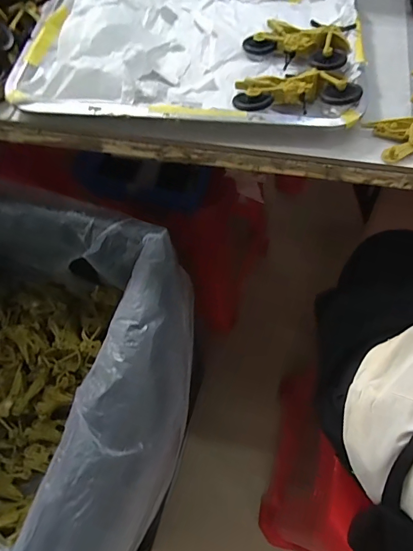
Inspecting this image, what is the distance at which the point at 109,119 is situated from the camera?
375 millimetres

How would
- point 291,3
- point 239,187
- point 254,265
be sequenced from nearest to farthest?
1. point 239,187
2. point 291,3
3. point 254,265

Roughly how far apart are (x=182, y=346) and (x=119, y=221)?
0.173 metres

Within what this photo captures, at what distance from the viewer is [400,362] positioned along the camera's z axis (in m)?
0.363

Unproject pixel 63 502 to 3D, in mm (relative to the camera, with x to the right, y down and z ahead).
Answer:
(-117, 188, 317)

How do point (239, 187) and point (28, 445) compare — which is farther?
point (28, 445)

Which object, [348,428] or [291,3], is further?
[291,3]

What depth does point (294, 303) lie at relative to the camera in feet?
3.708

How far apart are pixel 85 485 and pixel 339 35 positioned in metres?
0.500

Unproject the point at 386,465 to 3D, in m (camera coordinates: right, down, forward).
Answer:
(0.163, 0.172, 0.325)

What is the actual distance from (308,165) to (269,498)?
0.759 meters

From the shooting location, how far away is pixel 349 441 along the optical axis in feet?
1.190

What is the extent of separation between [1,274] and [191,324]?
422 millimetres

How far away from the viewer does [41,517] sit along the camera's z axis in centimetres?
31.1

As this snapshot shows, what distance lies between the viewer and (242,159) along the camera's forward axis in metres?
0.376

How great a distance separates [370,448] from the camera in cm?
33.9

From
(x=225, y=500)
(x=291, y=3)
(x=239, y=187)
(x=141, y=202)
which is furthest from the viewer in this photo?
(x=225, y=500)

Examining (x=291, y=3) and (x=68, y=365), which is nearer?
(x=291, y=3)

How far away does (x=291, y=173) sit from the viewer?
14.77 inches

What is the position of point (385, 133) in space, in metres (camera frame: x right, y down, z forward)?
(0.173, -0.137, 0.356)

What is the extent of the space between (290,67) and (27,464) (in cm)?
68.4

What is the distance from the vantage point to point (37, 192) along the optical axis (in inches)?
19.70

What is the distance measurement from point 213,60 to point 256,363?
829 mm
